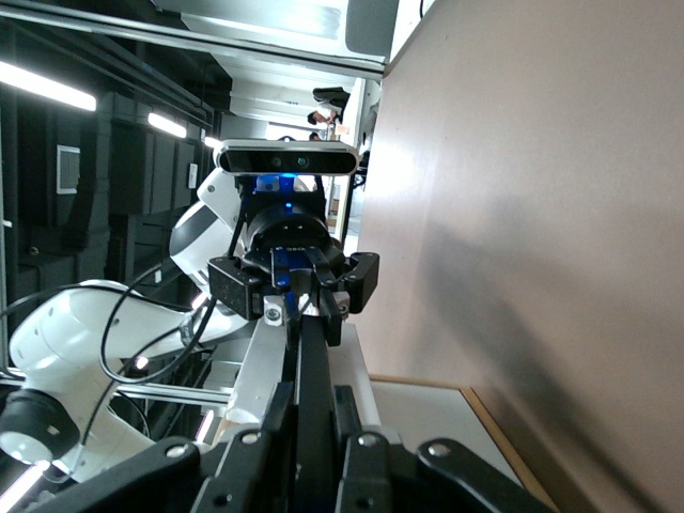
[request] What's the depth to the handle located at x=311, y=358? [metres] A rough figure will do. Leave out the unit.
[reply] 0.17
